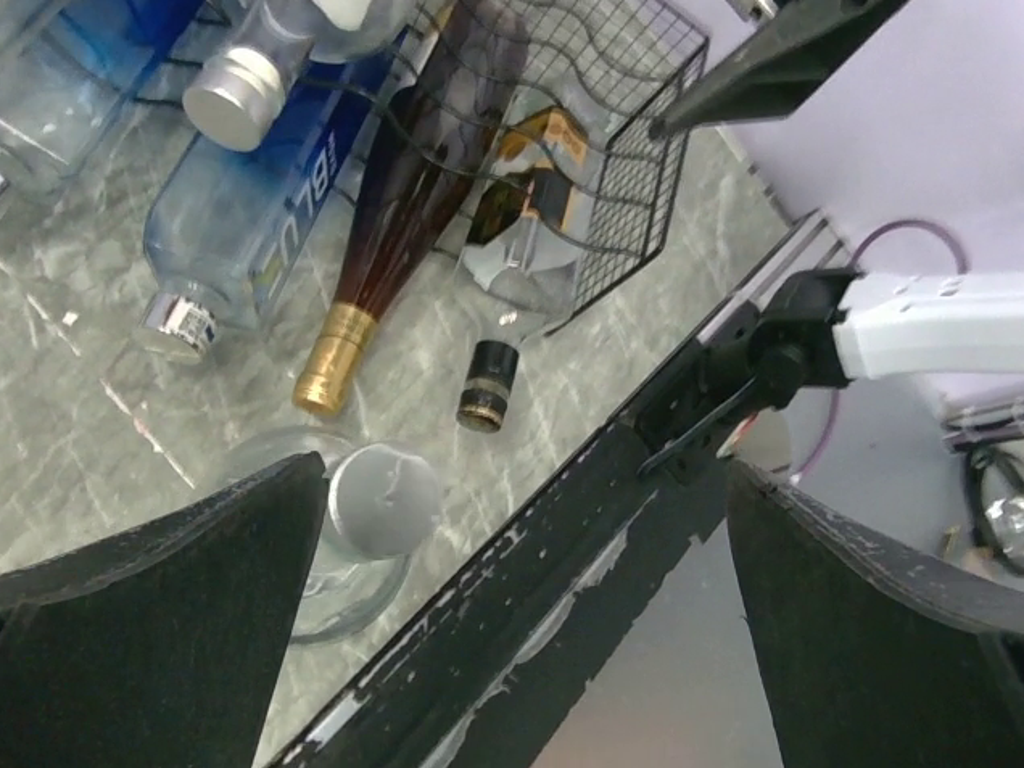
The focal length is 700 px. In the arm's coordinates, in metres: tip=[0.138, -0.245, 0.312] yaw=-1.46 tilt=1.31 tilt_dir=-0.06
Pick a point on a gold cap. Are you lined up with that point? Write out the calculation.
Gold cap: pixel (346, 329)
Where the gripper would land if it went straight down: (418, 518)
Error right in the image ~ 0.017 m, after correcting for the viewing angle (in raw pixels, the point is left of the landing spot)
Error up in the image ~ 0.143 m
Image right, in the arm's axes = (cos(yaw), sin(yaw)) = (cos(-1.46), sin(-1.46)) = (0.111, -0.994)
Image up, in the arm's axes = (-sin(yaw), cos(yaw)) = (0.994, 0.111)
Move = error right * image right + error up * image up = 0.017 * (0.111, -0.994) + 0.143 * (0.994, 0.111) = (0.144, -0.001) m
Goal = tip + move = (0.138, -0.245) + (0.144, -0.001) = (0.282, -0.246) m
Distance to move = sqrt(0.144**2 + (-0.001)**2) = 0.144 m
Lined up (within 0.02 m)? 0.144 >= 0.02, so no
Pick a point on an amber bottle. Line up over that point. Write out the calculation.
Amber bottle: pixel (451, 108)
Where the gripper would land if it went straight down: (418, 518)
Error right in the image ~ 0.057 m
Error up in the image ~ 0.302 m
Image right, in the arm's axes = (cos(yaw), sin(yaw)) = (cos(-1.46), sin(-1.46)) = (0.111, -0.994)
Image up, in the arm's axes = (-sin(yaw), cos(yaw)) = (0.994, 0.111)
Move = error right * image right + error up * image up = 0.057 * (0.111, -0.994) + 0.302 * (0.994, 0.111) = (0.307, -0.023) m
Goal = tip + move = (0.138, -0.245) + (0.307, -0.023) = (0.445, -0.268) m
Distance to move = sqrt(0.307**2 + (-0.023)**2) = 0.308 m
Already lined up (within 0.02 m)? 0.308 >= 0.02, so no
